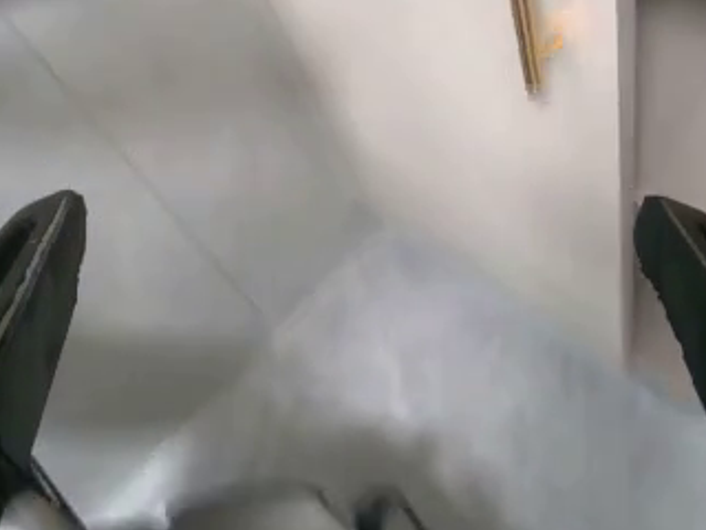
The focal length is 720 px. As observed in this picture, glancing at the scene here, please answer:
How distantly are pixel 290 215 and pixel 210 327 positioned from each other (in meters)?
0.192

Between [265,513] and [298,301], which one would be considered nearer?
[265,513]

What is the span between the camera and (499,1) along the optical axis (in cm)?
44.0

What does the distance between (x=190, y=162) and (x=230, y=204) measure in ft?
0.299

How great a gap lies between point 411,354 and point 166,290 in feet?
1.128

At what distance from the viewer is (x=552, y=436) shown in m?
0.894

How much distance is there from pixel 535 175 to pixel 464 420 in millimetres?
435

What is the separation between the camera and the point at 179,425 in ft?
3.500

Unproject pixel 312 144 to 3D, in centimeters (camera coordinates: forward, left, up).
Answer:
(91.7, 5.4, 15.5)

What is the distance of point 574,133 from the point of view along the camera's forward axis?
0.501 meters

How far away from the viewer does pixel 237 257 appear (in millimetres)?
953

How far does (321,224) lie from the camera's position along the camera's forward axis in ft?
3.363

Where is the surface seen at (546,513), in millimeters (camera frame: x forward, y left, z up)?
(857, -221, -286)

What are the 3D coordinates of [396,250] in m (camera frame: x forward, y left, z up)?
(1.094, -0.063, 0.023)

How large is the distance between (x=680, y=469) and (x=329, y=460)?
42.3 centimetres

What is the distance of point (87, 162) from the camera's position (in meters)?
0.731

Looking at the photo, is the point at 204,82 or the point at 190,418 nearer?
the point at 204,82

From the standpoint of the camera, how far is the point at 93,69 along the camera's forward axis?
671mm

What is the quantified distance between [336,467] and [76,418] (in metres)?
0.346

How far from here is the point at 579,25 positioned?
404 mm
